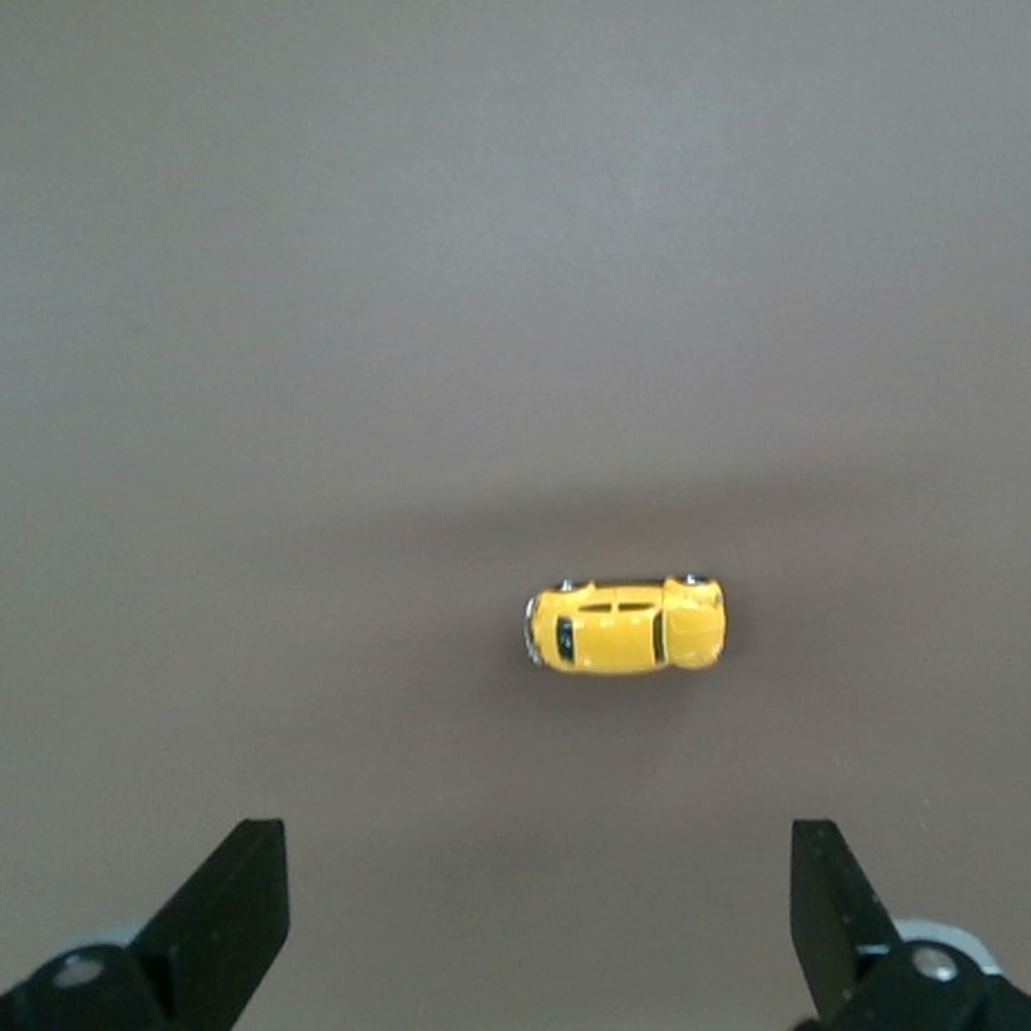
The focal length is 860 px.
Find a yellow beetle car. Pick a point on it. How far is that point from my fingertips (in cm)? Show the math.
Where the fingertips would meet: pixel (541, 833), depth ≈ 16.4 cm
Yellow beetle car: pixel (627, 625), depth ≈ 45.1 cm
Ahead = object depth − fingertip depth = 45.1 − 16.4 = 28.7 cm
Right of the fingertips ≈ 2.7 cm
Down from the fingertips ≈ -0.2 cm
Total distance = √(ahead² + right² + down²) = √(28.7² + 2.7² + (-0.2)²) = 28.8 cm
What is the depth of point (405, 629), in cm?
48.8
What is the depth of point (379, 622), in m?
0.487
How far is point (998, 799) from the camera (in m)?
0.505
